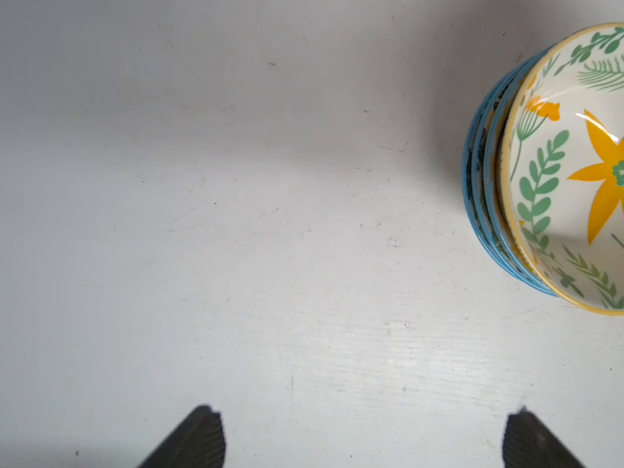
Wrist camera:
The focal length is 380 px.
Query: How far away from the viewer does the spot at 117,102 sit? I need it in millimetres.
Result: 233
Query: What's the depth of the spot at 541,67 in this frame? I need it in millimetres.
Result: 145
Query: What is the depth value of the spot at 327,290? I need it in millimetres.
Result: 247
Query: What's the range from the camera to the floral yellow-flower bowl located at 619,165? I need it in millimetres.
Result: 190
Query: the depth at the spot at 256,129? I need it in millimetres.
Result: 236
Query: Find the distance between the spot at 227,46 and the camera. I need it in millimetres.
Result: 231
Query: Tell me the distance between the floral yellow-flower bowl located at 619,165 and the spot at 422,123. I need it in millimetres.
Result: 115
